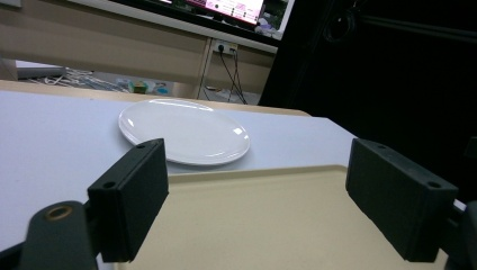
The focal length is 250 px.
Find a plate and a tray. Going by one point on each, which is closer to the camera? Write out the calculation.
Plate: pixel (186, 132), depth ≈ 40.2 cm
Tray: pixel (270, 215), depth ≈ 29.1 cm
Comparison: 29.1 < 40.2
Answer: tray
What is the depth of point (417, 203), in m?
0.068
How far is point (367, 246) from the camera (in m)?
0.295
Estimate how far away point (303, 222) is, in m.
0.299
